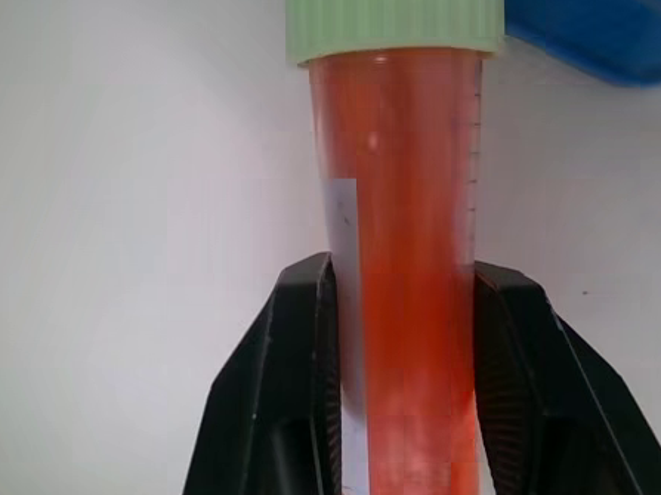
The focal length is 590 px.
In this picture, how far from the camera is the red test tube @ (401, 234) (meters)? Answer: 0.082m
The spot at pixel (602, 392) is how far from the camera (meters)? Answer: 0.066m
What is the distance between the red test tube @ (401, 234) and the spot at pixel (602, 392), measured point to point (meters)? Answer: 0.033m
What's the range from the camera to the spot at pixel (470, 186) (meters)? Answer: 0.086m
